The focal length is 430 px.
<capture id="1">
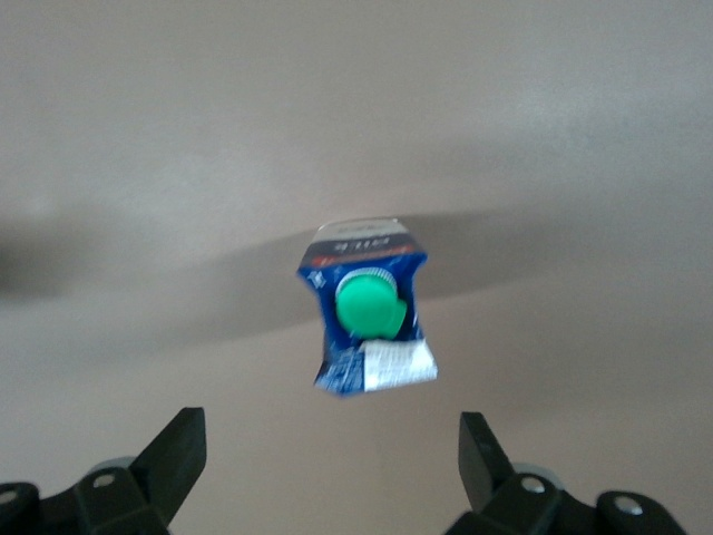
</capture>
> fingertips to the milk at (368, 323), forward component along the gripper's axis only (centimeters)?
5.4
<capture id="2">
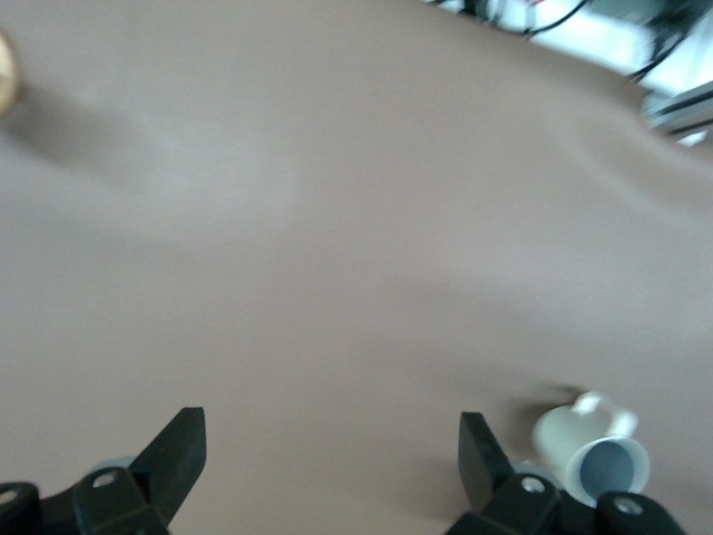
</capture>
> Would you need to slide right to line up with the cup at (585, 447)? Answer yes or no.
Yes
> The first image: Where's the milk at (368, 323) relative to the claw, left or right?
right
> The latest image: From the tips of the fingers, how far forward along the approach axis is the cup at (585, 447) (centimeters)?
29.9
